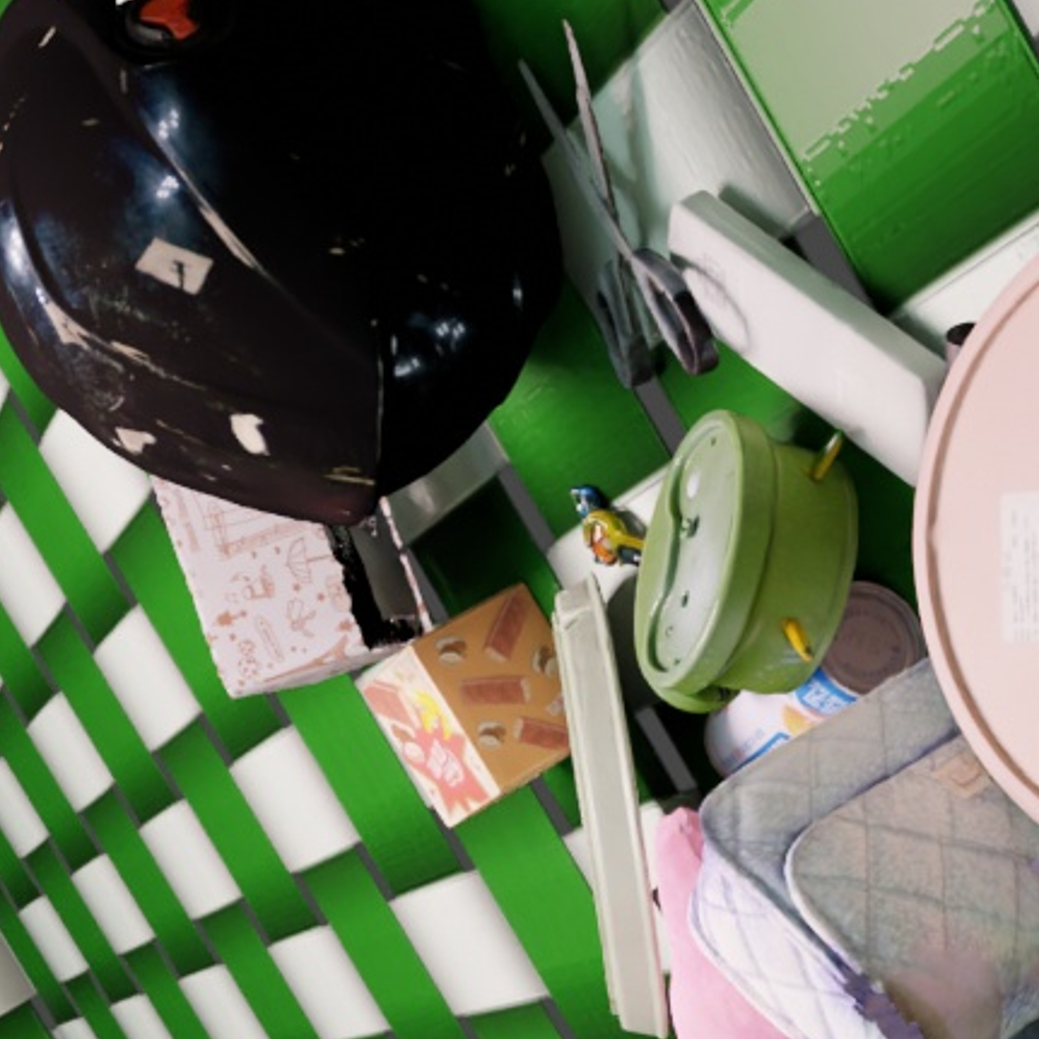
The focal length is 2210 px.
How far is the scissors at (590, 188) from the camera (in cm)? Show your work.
Edge pixels: (559, 23), (717, 366)
Physical size across the line of sight ≈ 15.9 cm
Size in pixels = √((717 - 559)² + (366 - 23)²) = 378 px
Depth = focal length × physical size / size in pixels = 2210 × 15.9 / 378 = 93.0 cm
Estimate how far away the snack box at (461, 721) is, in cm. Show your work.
Edge pixels: (379, 729), (551, 628)
Physical size across the line of sight ≈ 10.9 cm
Size in pixels = √((551 - 379)² + (729 - 628)²) = 199 px
Depth = focal length × physical size / size in pixels = 2210 × 10.9 / 199 = 121.1 cm
